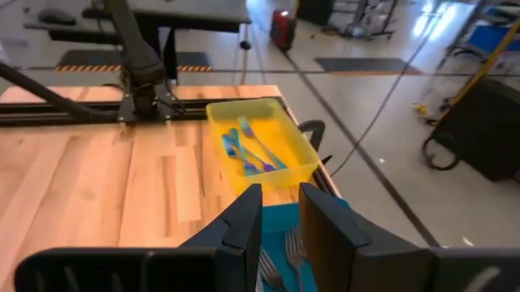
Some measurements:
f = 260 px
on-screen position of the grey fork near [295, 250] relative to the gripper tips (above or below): below
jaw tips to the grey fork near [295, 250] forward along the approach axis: 10.3 in
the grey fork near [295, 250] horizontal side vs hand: right
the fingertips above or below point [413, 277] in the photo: above
